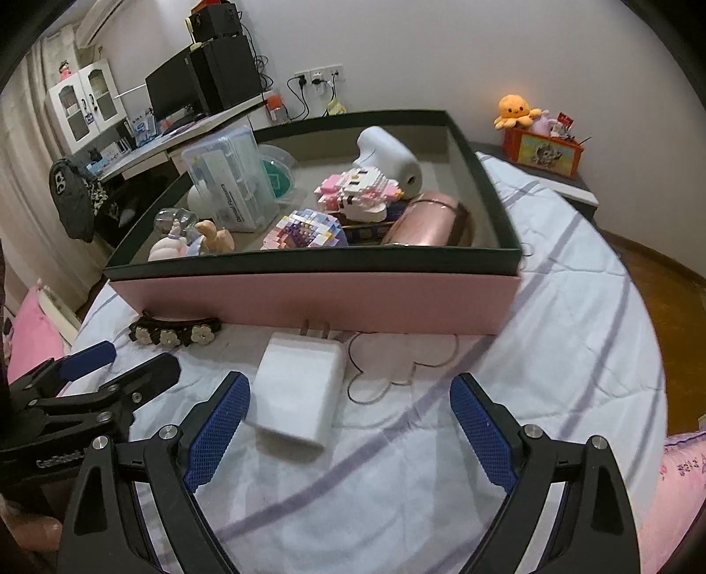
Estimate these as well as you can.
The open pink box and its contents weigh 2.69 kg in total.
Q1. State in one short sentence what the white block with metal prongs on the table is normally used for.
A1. It is normally plugged into a wall outlet to charge electronic devices.

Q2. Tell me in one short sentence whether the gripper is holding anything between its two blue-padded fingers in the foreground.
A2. No, the two blue-padded fingers are open and not gripping anything.

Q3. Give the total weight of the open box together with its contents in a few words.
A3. 2.69 kg

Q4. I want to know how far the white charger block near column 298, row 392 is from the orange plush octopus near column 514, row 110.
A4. I'd say 1154 mm.

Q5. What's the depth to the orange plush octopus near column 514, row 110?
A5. It's roughly 685 mm from the lens.

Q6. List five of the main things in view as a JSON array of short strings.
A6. ["open pink box with a dark green rim", "white charger block", "striped tablecloth", "orange plush toy", "black hair clip with flowers"]

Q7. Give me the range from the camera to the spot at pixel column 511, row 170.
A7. That's 230 mm.

